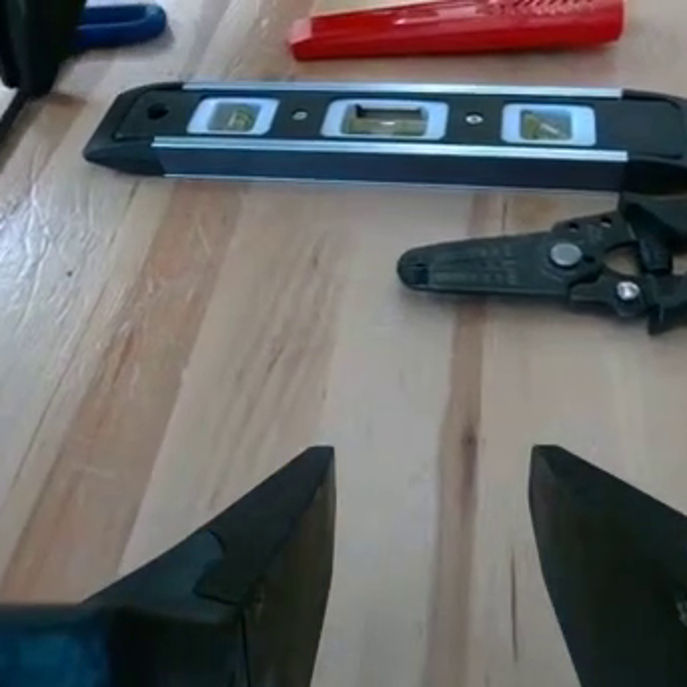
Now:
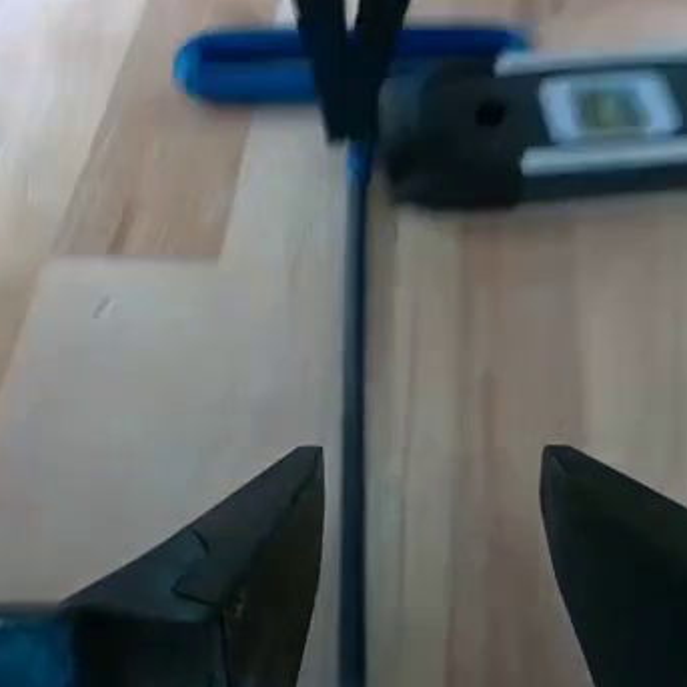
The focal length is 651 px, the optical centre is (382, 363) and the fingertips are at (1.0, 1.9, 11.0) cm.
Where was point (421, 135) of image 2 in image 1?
[114, 120]
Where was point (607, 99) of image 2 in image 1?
[239, 112]
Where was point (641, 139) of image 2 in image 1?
[242, 136]
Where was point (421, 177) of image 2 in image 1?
[98, 144]
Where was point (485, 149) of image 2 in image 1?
[143, 131]
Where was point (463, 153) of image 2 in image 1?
[129, 132]
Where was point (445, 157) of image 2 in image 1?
[117, 133]
